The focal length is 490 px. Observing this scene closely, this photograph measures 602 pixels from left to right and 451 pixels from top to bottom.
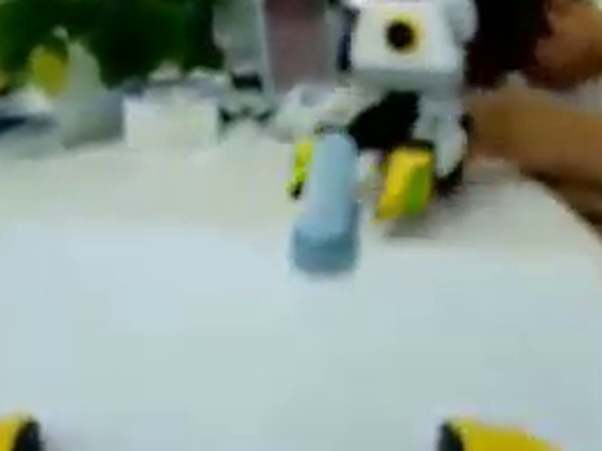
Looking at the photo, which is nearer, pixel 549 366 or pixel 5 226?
pixel 549 366

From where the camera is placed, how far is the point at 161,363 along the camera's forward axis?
0.15 m

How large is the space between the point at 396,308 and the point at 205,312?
7.6 centimetres

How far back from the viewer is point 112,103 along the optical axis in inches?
20.65

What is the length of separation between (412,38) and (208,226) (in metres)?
0.18

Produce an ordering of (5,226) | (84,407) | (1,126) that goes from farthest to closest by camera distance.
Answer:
(1,126)
(5,226)
(84,407)

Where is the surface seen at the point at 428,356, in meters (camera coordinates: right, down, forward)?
(0.045, 0.045, 0.164)

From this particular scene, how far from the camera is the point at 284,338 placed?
0.17m

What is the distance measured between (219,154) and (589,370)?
0.36 metres

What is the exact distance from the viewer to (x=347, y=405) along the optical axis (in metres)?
0.14

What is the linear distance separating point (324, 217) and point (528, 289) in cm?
10.3

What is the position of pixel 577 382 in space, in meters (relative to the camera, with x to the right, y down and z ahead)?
(0.096, 0.055, 0.147)

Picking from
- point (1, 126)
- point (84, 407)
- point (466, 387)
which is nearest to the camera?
point (84, 407)

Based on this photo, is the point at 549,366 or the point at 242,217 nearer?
the point at 549,366

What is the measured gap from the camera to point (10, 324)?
163 mm

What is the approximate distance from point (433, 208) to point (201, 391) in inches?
8.92

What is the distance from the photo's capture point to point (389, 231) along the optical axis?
0.912 ft

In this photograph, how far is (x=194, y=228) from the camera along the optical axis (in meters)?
0.27

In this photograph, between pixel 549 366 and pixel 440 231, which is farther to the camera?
pixel 440 231

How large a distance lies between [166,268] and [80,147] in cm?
31.3

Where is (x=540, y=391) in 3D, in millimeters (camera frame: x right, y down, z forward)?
(80, 55, 144)

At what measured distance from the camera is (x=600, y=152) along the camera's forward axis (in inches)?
13.81

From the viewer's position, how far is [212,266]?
226 mm
